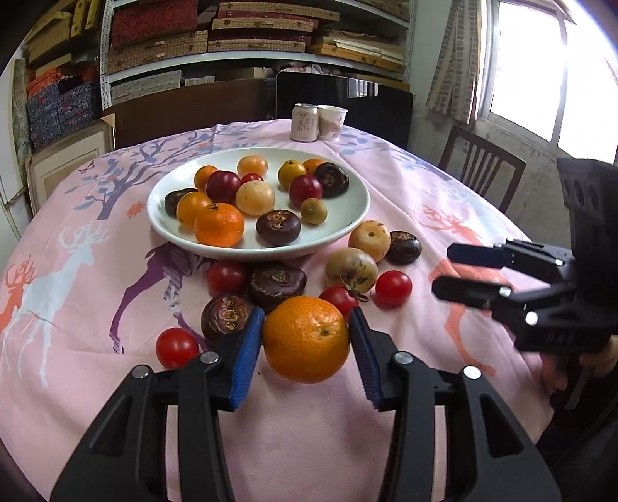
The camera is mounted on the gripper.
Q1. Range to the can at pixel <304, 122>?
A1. 19.1 inches.

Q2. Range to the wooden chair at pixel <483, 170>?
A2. 28.0 inches.

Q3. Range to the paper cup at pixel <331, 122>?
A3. 19.6 inches.

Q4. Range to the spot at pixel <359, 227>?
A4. 8.5 inches.

